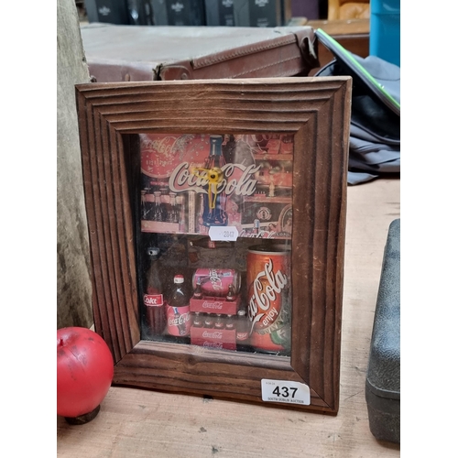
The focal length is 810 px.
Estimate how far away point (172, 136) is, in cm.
77.1
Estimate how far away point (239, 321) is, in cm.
80.2
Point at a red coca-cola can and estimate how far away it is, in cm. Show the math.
Location: (269, 297)
Edge pixels: (267, 246), (271, 352)
Apparent size = sqrt((271 - 267)^2 + (352 - 246)^2) = 106 px
True size: about 10.3 cm
Depth = focal length * true size / apparent size = 810 * 10.3 / 106 = 78.7 cm
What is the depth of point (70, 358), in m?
0.734
